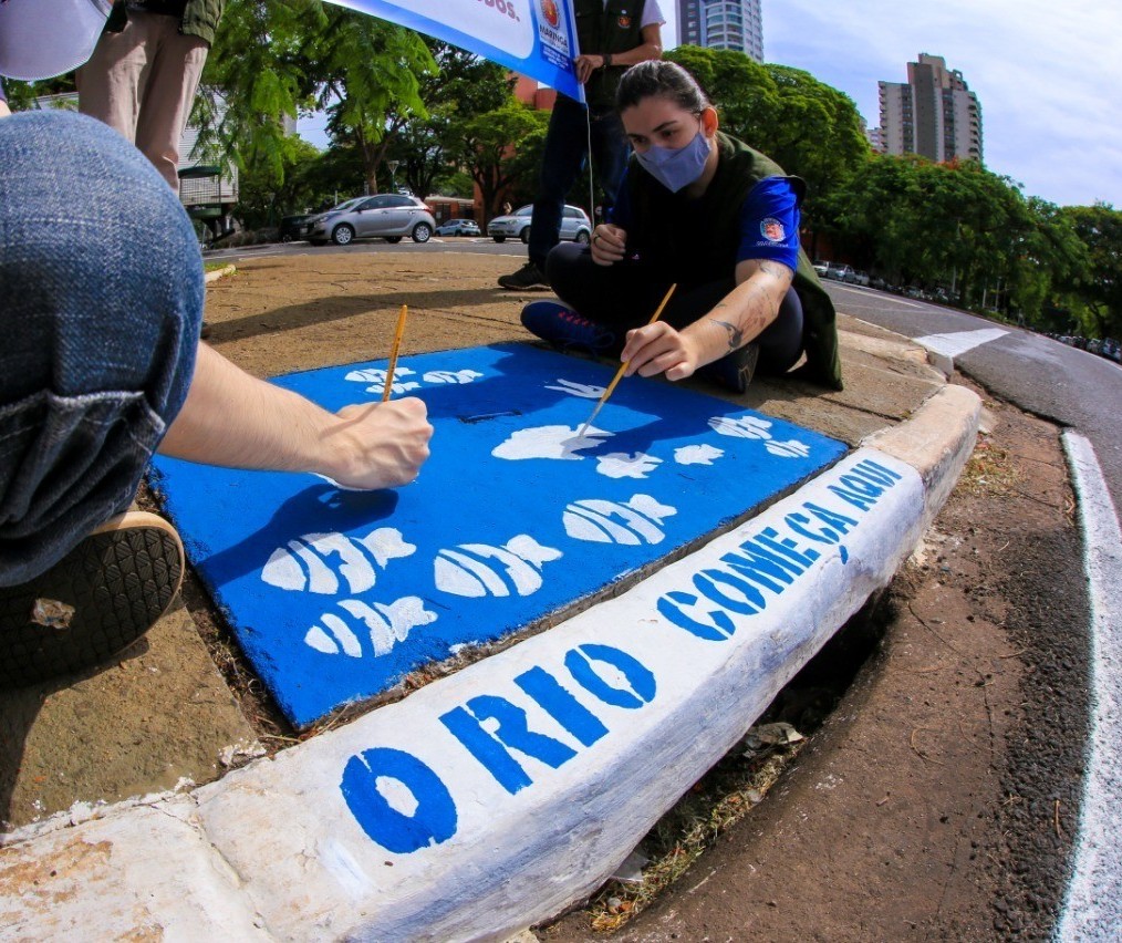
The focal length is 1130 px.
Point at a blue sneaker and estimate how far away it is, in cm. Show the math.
Position in the image: (565, 327)
Edge pixels: (522, 311), (613, 343)
Size in pixels = sqrt((613 - 522)^2 + (343 - 311)^2) = 96 px
True size: about 20.9 cm
Distance = focal length * true size / size in pixels = 1130 * 20.9 / 96 = 246.0 cm
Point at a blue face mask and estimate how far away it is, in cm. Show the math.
Position in the image: (675, 163)
Edge pixels: (643, 168), (708, 155)
Size in pixels = sqrt((708 - 643)^2 + (168 - 155)^2) = 66 px
True size: about 12.8 cm
Distance = focal length * true size / size in pixels = 1130 * 12.8 / 66 = 219.2 cm
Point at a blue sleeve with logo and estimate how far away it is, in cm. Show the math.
Position in the image: (770, 224)
Edge pixels: (770, 258), (771, 177)
Size in pixels = sqrt((771 - 770)^2 + (258 - 177)^2) = 81 px
True size: about 15.1 cm
Distance = focal length * true size / size in pixels = 1130 * 15.1 / 81 = 210.7 cm
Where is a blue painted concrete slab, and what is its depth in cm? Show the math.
Position in the image: (468, 514)
Edge pixels: (210, 586), (844, 446)
Size in pixels = sqrt((844 - 210)^2 + (586 - 446)^2) = 649 px
True size: about 90.5 cm
Distance = focal length * true size / size in pixels = 1130 * 90.5 / 649 = 157.6 cm
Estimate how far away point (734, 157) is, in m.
2.19
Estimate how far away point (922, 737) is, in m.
1.47
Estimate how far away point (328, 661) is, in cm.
130.4
